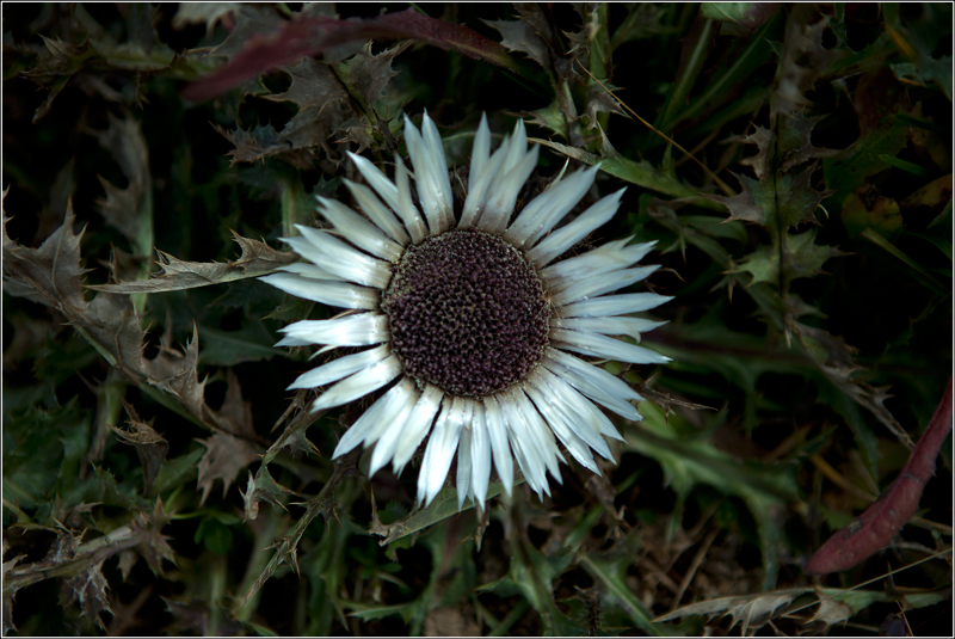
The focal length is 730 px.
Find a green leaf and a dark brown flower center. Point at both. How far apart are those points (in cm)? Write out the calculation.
Green leaf: at (626, 171), depth ≈ 17.9 cm
Dark brown flower center: at (467, 313), depth ≈ 16.9 cm
Gap across the image ≈ 5.3 cm
Depth gap = 17.9 - 16.9 = 1.0 cm
Total distance = √(gap across the image² + depth gap²) = √(5.3² + 1.0²) = 5.4 cm
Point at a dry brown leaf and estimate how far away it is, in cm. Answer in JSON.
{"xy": [207, 271], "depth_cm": 15.9}
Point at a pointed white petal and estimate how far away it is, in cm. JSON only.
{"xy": [604, 346], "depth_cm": 16.8}
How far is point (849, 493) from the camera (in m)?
0.219
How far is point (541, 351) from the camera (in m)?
0.175
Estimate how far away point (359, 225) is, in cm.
16.0
